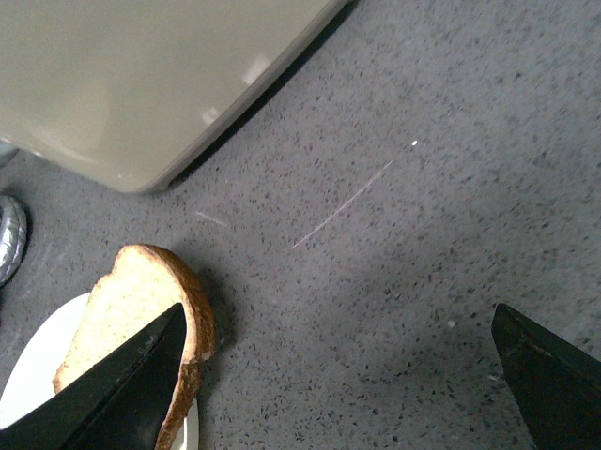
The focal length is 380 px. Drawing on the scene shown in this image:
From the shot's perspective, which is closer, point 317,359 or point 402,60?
point 317,359

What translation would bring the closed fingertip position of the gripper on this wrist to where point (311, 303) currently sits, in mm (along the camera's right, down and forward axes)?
(-2, 18, 103)

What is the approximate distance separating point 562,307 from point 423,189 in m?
0.080

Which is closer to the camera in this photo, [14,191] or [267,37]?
[267,37]

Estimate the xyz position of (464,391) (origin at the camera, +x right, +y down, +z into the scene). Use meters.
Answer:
(0.069, 0.069, 0.158)

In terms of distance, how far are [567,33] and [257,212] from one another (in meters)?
0.191

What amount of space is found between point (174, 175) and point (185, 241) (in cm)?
4.8

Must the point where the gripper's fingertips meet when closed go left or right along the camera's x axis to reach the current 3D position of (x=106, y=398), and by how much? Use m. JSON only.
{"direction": "left", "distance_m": 0.042}

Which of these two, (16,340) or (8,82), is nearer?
(8,82)

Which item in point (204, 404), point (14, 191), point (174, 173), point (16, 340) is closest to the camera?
point (204, 404)

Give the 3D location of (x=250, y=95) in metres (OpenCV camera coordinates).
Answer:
(-0.034, -0.089, 0.248)

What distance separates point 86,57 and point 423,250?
19.1 cm

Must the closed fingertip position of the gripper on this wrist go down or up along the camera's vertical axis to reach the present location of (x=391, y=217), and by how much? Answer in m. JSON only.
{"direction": "up", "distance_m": 0.029}

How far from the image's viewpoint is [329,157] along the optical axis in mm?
227

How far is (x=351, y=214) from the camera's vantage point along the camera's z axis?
0.684 feet

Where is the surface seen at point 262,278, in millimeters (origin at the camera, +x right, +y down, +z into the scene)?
(-23, 30, 223)

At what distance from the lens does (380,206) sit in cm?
20.2

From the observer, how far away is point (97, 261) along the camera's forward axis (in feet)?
0.993

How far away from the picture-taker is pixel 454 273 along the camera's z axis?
0.570 ft

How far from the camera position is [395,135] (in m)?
0.211

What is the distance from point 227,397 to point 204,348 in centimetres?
4.6

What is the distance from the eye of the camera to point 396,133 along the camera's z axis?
0.693ft

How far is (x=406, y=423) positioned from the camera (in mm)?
164

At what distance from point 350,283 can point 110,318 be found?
0.147m

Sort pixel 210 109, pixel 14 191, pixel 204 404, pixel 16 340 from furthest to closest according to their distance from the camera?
pixel 14 191 > pixel 16 340 > pixel 210 109 > pixel 204 404

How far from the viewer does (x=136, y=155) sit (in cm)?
23.8

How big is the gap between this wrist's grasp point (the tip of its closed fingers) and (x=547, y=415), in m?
0.053
